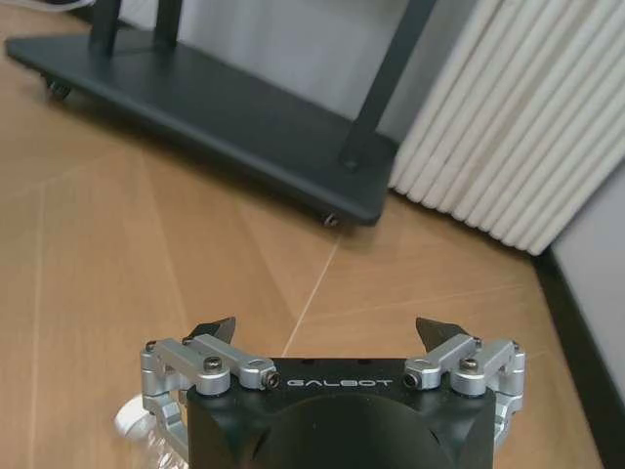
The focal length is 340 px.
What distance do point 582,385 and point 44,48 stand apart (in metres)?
1.007

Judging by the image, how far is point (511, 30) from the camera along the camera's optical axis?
20.39 inches

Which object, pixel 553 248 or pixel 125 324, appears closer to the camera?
pixel 125 324

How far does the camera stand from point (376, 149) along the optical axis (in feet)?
2.352

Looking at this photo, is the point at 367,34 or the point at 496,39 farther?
the point at 367,34

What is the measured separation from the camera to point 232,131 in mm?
582

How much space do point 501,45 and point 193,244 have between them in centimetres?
56.5

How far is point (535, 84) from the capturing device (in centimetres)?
53.4

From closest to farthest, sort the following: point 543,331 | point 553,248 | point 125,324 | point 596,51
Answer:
point 125,324 → point 596,51 → point 543,331 → point 553,248

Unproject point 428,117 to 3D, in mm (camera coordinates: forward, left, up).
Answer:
(611, -213, 184)

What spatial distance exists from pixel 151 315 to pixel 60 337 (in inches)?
3.48

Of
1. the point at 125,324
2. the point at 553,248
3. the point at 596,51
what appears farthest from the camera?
the point at 553,248

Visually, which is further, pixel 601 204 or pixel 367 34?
pixel 367 34

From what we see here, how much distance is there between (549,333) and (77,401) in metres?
0.677

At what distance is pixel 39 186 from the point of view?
1.523ft

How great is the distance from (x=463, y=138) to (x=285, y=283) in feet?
1.321

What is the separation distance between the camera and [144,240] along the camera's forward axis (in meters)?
0.465

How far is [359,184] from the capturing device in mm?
607

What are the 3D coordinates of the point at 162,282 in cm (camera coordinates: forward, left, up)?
(43.0, 18.8, -8.1)

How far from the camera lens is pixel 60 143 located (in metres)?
0.547

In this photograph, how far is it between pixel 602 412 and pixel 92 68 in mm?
939

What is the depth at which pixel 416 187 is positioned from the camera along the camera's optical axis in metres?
0.678

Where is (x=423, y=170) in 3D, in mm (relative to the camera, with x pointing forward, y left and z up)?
(656, -219, 96)
